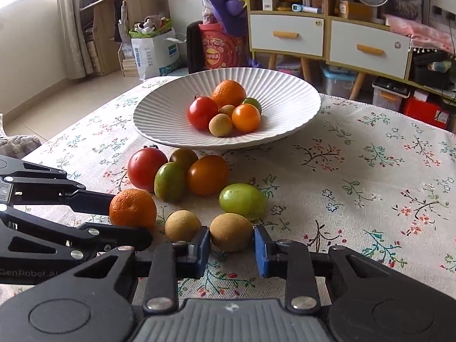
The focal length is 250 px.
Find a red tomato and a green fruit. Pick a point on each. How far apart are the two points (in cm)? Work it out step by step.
Red tomato: at (203, 109), depth ≈ 25.1 cm
Green fruit: at (245, 200), depth ≈ 16.5 cm
Difference in the image plane ≈ 9.4 cm
Depth difference = 25.1 - 16.5 = 8.6 cm
Total distance = √(difference in the image plane² + depth difference²) = √(9.4² + 8.6²) = 12.7 cm
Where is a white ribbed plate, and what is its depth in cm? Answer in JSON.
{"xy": [290, 102], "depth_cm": 26.5}
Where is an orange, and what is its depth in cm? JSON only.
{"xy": [133, 207], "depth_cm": 15.8}
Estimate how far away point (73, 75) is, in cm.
175.2
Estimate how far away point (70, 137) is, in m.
0.315
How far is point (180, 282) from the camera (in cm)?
14.2
